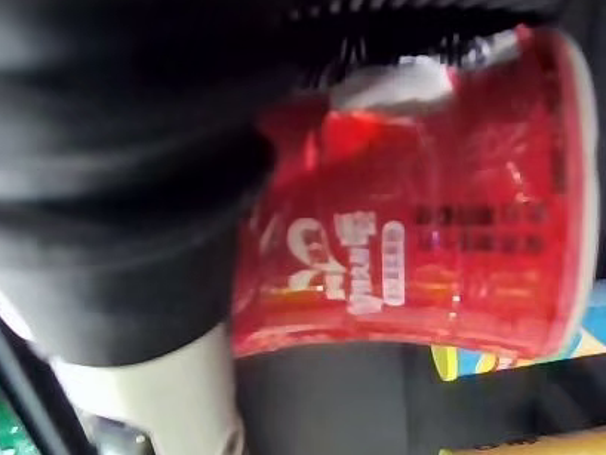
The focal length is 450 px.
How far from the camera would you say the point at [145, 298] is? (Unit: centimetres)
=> 6.1 cm
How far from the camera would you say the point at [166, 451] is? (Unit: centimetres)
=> 7.9 cm
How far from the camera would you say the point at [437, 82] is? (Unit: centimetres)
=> 8.5 cm
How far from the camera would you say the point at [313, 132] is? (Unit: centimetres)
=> 8.6 cm
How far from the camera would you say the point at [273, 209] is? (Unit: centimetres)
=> 8.5 cm
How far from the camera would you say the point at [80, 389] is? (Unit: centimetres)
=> 7.1 cm
